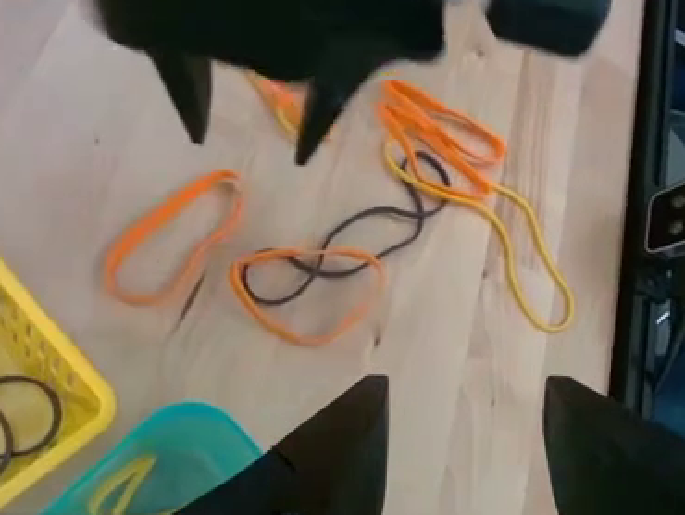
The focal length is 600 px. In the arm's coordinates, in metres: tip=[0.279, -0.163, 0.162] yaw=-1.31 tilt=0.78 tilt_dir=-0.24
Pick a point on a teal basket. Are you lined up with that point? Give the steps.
Teal basket: pixel (189, 436)
Going straight down, the gripper lands at: (248, 458)
Gap right in the picture ≈ -0.030 m
Gap up in the picture ≈ 0.006 m
Picture right, in the arm's axes = (cos(yaw), sin(yaw)) = (cos(-1.31), sin(-1.31)) = (0.258, -0.966)
Picture up, in the arm's axes = (-sin(yaw), cos(yaw)) = (0.966, 0.258)
Move = gap right × picture right + gap up × picture up = -0.030 × (0.258, -0.966) + 0.006 × (0.966, 0.258) = (-0.002, 0.031) m
New position = tip + move = (0.279, -0.163) + (-0.002, 0.031) = (0.277, -0.132) m
Length of the move = √((-0.002)² + 0.031²) = 0.031 m
Lined up (within 0.02 m)? 0.031 ≥ 0.02, so no
